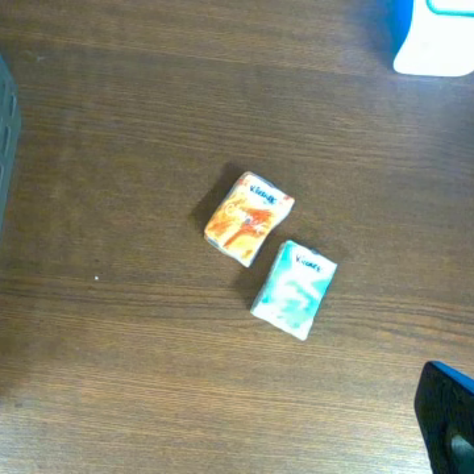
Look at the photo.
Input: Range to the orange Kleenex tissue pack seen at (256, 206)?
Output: approx. 39.9 centimeters
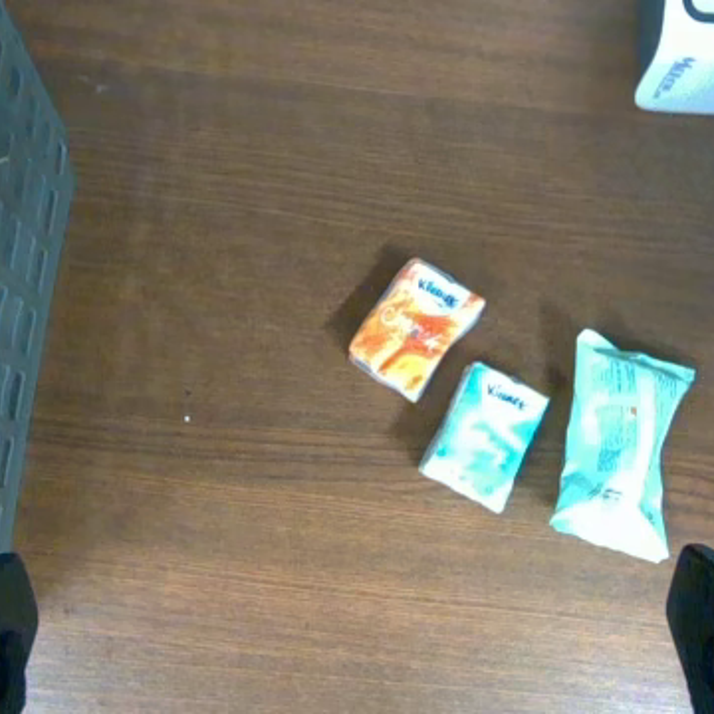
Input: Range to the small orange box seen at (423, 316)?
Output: approx. 39.5 centimeters
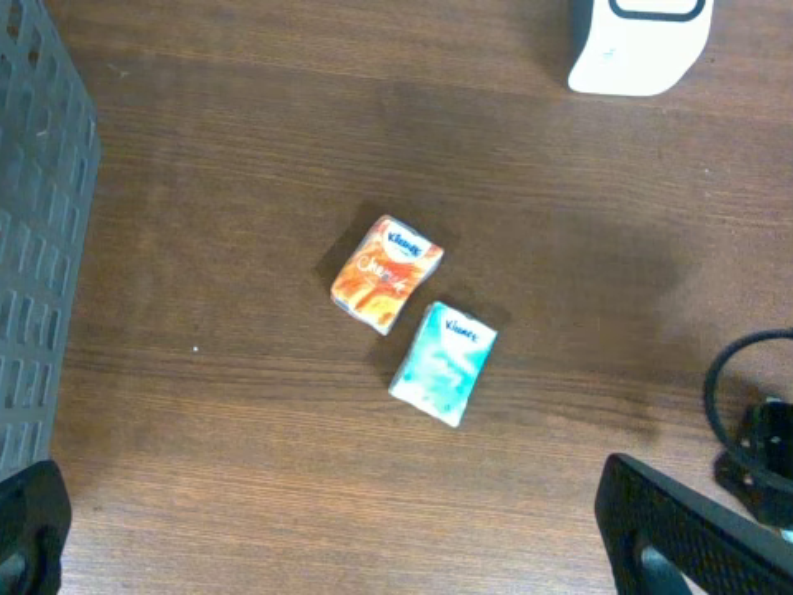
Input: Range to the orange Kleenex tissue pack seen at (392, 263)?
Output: approx. 39.8 centimeters
